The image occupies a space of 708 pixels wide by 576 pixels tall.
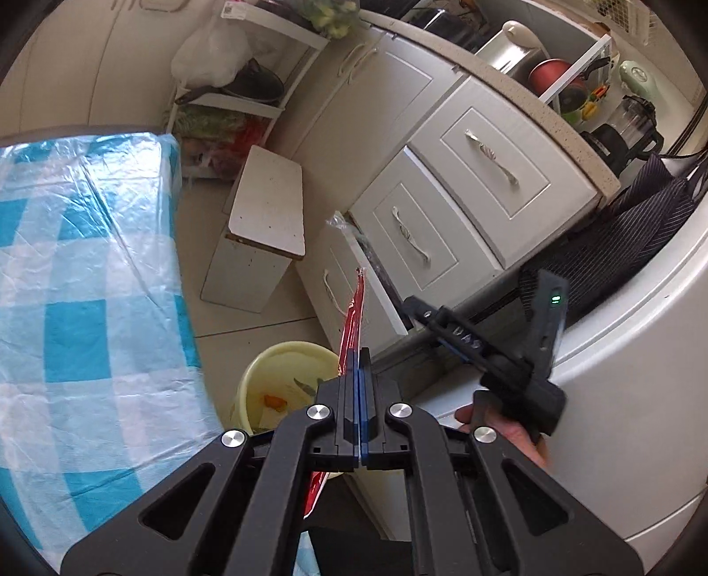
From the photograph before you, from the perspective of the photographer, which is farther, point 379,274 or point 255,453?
point 379,274

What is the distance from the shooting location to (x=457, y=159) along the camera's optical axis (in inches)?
17.15

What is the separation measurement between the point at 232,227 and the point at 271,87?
57.6 cm

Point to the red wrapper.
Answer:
[354,310]

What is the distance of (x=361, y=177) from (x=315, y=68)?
19.62 inches

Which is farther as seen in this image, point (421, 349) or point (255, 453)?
point (421, 349)

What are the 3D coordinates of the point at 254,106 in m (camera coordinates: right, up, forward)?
(-0.294, 0.546, 0.649)

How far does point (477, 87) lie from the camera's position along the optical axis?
0.38 metres

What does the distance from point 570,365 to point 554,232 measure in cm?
21.1

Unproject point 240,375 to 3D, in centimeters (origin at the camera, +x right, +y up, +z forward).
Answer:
(-25.9, -20.3, 57.2)

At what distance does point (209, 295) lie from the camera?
60.2cm

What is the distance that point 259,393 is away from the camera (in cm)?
50.5

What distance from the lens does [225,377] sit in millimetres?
547

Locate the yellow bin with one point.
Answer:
(248, 390)

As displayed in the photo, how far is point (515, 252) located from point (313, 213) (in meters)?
0.54

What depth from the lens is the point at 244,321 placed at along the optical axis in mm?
656

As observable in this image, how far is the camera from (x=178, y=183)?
331 millimetres

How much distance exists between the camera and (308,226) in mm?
745

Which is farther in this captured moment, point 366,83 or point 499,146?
point 366,83
